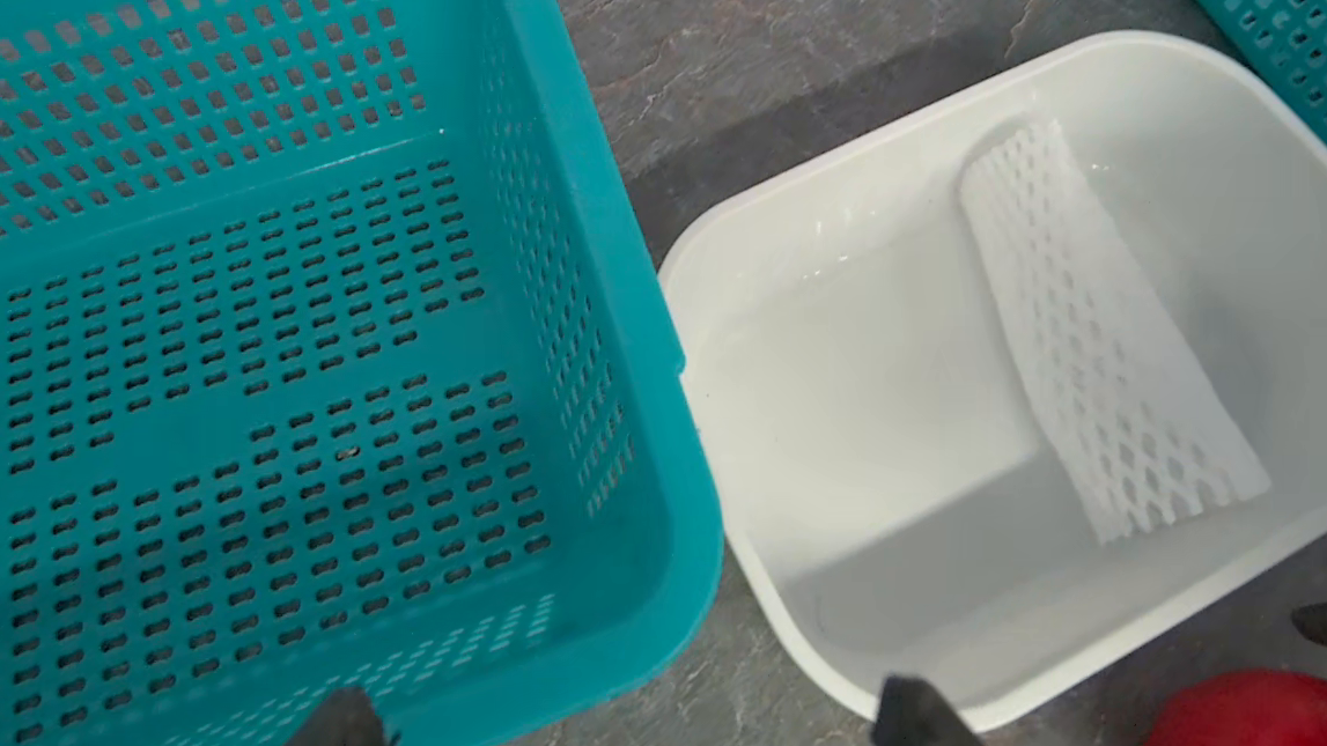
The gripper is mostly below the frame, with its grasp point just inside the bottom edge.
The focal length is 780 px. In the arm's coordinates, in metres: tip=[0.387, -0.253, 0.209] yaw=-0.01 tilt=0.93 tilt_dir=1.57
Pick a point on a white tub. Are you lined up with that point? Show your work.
White tub: pixel (699, 279)
Spot straight below the gripper: (622, 715)
Error right in the image ≈ 0.030 m
Error up in the image ≈ 0.134 m
Image right, in the arm's axes = (cos(yaw), sin(yaw)) = (cos(-0.01), sin(-0.01)) = (1.000, -0.010)
Image up, in the arm's axes = (-sin(yaw), cos(yaw)) = (0.010, 1.000)
Move = error right × image right + error up × image up = 0.030 × (1.000, -0.010) + 0.134 × (0.010, 1.000) = (0.031, 0.134) m
Goal = tip + move = (0.387, -0.253) + (0.031, 0.134) = (0.418, -0.119) m
Distance to move = √(0.031² + 0.134²) = 0.138 m
Lined up (within 0.02 m)? 0.138 ≥ 0.02, so no
